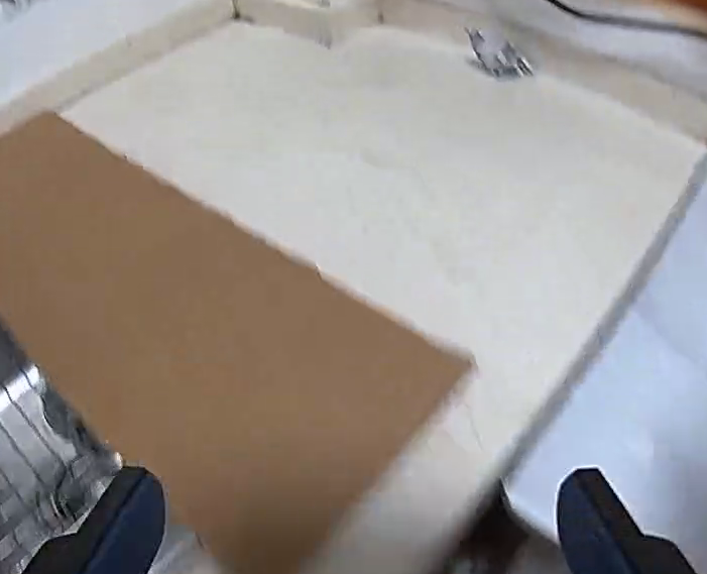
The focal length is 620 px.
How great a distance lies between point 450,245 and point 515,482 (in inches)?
6.96

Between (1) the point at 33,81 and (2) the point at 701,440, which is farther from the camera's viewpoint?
(1) the point at 33,81

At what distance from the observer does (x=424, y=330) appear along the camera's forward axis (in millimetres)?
368

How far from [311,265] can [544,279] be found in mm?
153

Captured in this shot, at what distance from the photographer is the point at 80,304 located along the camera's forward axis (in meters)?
0.39

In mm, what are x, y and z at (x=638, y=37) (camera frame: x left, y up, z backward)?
(-262, 232, -497)

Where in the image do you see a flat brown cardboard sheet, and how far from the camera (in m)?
(179,331), 0.368 m

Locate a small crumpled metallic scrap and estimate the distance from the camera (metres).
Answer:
(498, 53), 0.599 metres

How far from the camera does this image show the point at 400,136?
51.5 cm

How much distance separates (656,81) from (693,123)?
0.173 ft

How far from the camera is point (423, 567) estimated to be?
27.1cm

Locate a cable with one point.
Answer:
(578,13)

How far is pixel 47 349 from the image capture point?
363 mm

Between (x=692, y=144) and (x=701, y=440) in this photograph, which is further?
(x=692, y=144)

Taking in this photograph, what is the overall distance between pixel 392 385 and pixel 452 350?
0.04m

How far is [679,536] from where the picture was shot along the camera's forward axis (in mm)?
267

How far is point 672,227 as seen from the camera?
16.91 inches

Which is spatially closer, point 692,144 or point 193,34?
point 692,144

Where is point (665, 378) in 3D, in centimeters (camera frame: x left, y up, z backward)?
(-18.5, -5.4, -33.3)

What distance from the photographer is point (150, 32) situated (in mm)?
650
